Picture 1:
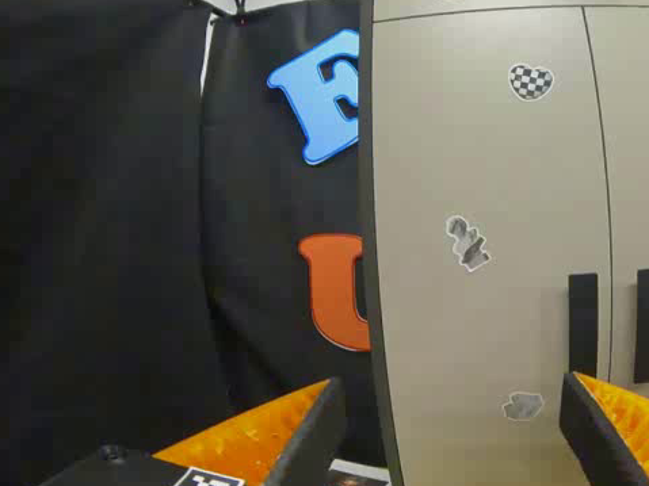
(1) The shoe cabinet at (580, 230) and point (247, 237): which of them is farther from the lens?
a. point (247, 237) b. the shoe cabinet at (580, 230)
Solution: a
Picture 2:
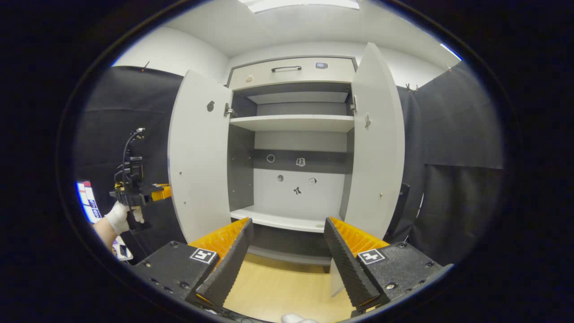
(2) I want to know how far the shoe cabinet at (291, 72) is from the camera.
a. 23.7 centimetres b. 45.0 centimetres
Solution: a
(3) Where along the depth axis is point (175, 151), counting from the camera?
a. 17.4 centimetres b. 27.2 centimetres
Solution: a
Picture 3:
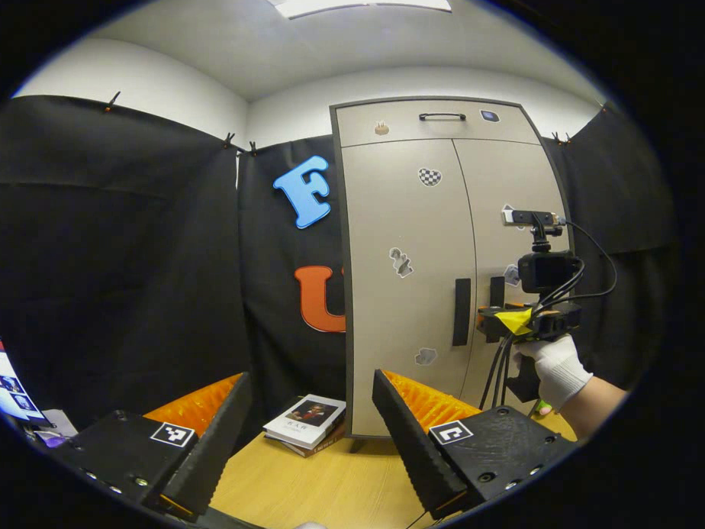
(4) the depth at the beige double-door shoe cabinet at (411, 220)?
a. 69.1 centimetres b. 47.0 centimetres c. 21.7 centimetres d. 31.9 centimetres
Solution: b
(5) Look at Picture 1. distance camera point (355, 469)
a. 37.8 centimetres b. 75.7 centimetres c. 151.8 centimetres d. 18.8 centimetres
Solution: b
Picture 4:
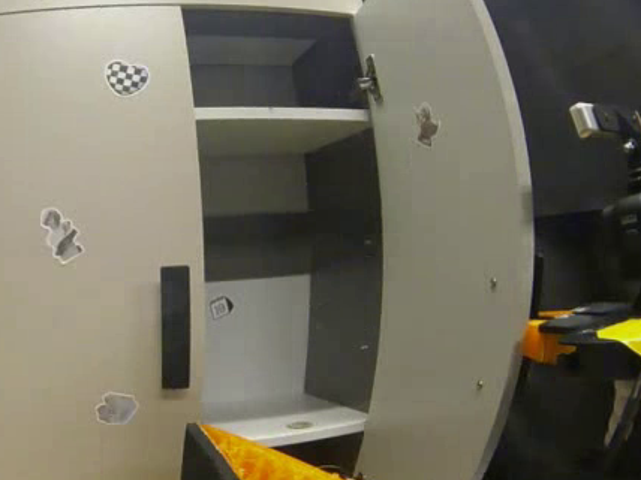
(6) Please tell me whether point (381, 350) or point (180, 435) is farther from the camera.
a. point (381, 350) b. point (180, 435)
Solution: a
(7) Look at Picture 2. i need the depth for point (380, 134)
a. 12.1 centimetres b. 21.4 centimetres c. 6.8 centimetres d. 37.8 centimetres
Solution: a
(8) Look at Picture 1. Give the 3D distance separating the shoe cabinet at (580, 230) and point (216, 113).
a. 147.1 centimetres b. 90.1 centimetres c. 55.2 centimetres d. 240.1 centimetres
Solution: b
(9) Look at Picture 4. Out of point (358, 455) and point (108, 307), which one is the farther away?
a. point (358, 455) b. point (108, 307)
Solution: a
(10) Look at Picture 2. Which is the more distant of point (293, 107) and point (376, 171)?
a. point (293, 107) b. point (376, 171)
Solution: a
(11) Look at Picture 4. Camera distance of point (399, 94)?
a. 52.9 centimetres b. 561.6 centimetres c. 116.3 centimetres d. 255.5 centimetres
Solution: a
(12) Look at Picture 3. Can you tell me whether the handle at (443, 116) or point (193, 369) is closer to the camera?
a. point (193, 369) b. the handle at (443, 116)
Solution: b
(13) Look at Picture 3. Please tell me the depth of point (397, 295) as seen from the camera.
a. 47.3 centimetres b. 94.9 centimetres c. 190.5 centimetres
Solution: a
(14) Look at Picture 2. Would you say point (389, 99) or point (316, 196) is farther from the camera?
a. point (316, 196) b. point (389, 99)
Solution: a
